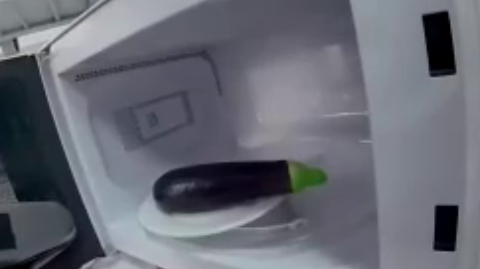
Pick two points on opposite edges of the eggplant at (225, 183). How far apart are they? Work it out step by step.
Actual size ≈ 15.1 cm
Endpoints: (155, 195), (318, 168)
Size in the image = √((318 - 155)² + (195 - 168)²) = 165 px
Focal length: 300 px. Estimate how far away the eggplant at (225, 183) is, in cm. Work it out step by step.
Distance = focal length × actual size / size in the image = 300 × 15.1 / 165 = 27.5 cm
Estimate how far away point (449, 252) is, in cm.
11.2
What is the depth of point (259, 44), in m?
0.429
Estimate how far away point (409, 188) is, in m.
0.117
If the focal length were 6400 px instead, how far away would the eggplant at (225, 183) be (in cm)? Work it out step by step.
Distance = focal length × actual size / size in the image = 6400 × 15.1 / 165 = 585.7 cm
